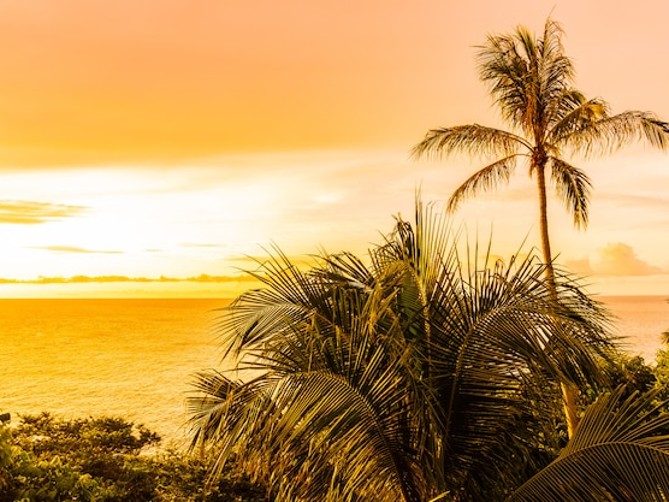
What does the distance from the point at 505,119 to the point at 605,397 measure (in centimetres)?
1187

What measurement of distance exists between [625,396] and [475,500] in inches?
407

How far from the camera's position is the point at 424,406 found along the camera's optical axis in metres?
5.14

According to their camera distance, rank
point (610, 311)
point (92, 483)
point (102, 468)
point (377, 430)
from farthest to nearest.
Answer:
point (102, 468) > point (92, 483) > point (610, 311) > point (377, 430)

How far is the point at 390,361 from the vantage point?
5.01 meters

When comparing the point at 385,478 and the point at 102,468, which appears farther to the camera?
the point at 102,468

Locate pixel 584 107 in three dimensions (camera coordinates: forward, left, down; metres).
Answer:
(13.70, -6.27, -3.59)

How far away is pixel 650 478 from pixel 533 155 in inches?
465

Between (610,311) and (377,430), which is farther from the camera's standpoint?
(610,311)

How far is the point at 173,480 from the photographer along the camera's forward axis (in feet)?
43.6

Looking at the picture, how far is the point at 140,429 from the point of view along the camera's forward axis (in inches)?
853

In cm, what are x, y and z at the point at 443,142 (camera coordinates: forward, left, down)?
(1508, -302, -300)

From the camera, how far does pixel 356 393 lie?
481cm

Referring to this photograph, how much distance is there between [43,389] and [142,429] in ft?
151

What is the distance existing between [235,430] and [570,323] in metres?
3.22

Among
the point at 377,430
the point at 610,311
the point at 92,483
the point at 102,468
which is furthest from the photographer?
the point at 102,468

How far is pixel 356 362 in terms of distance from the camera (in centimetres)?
483

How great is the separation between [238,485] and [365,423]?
9.37 metres

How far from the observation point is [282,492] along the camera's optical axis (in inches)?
242

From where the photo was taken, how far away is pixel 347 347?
5.63m

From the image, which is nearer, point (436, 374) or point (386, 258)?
point (436, 374)

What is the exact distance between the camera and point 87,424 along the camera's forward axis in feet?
66.6

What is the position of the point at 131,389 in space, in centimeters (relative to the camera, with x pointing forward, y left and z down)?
(5879, 2198, 1502)
